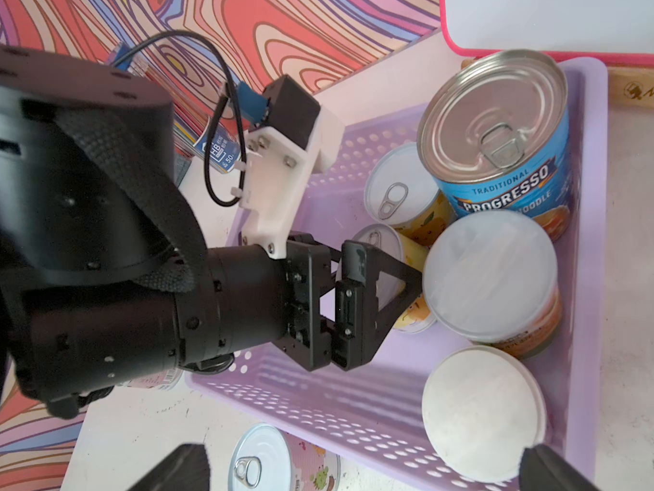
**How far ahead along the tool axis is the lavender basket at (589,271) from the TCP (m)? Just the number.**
0.089

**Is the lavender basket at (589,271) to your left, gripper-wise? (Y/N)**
N

